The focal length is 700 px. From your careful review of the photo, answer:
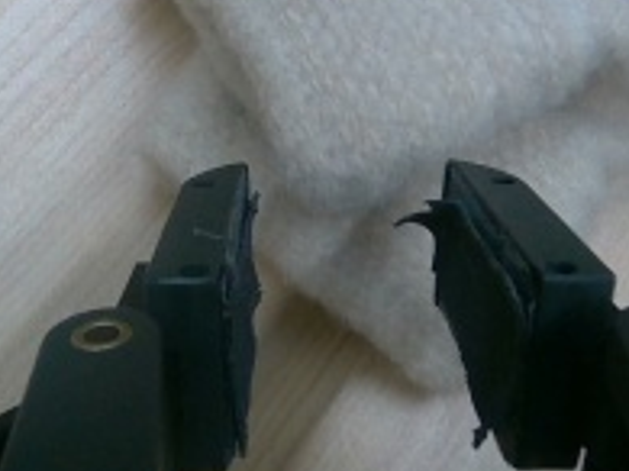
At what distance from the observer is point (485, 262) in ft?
0.283

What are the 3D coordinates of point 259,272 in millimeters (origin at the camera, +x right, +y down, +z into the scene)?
(-10, 7, 129)

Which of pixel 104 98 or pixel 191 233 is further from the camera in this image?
pixel 104 98

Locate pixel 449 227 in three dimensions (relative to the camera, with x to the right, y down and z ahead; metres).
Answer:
(0.019, -0.001, 0.099)

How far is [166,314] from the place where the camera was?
76 millimetres

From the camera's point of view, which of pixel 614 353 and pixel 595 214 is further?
pixel 595 214

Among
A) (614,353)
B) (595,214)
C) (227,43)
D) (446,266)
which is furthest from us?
(595,214)

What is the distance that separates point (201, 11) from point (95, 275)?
0.051 m

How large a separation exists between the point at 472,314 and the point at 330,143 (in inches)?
1.53

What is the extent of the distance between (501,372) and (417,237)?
0.140 feet

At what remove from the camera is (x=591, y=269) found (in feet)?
0.252

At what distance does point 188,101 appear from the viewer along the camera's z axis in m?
0.134

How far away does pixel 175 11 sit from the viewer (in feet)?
0.457

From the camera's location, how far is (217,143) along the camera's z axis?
0.431 feet

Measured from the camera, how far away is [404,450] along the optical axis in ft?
0.407

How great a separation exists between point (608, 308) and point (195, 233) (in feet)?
0.155

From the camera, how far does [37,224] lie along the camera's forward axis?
0.400ft

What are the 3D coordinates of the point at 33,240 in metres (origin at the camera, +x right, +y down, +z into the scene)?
(-0.049, 0.001, 0.121)

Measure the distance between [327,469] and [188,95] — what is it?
0.241ft

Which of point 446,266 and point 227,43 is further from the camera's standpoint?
point 227,43

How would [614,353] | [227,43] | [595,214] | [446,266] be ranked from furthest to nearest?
[595,214], [227,43], [446,266], [614,353]

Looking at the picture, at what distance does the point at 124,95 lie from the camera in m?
0.132
